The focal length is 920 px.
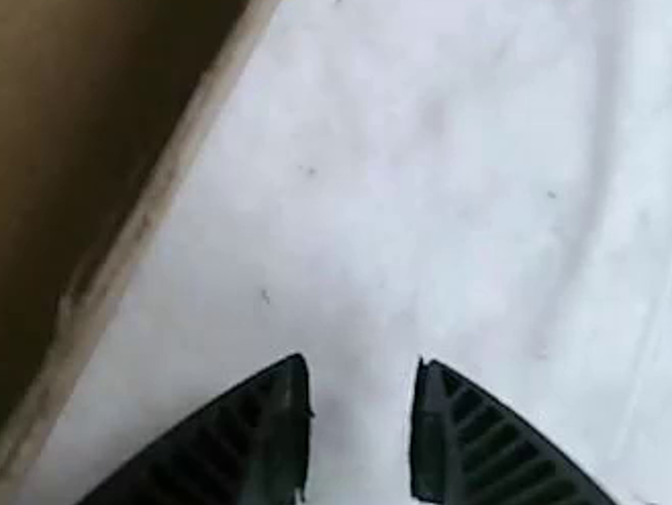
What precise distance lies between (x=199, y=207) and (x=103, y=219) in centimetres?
1.5

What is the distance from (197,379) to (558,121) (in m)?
0.078

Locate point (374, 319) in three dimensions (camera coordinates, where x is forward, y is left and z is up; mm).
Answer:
(157, -7, -12)

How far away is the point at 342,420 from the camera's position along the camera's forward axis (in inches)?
6.08

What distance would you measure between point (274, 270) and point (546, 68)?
6.1 cm

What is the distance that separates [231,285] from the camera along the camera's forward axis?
15.5 centimetres

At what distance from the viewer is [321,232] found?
0.519ft

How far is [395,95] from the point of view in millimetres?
161

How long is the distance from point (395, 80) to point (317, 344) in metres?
0.047

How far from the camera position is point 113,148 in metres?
0.152

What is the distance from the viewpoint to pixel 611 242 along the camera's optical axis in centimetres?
16.5

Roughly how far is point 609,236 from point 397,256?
4.0 cm

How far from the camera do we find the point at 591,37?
164 millimetres

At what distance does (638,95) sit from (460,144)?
3.4 cm

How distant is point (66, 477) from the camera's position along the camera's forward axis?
0.149 m

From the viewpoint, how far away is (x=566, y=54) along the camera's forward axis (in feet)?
0.543

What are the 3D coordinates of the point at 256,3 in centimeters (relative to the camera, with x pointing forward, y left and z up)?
(15.4, 1.3, 4.1)

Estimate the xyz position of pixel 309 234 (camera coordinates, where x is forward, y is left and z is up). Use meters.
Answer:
(0.158, 0.005, 0.003)
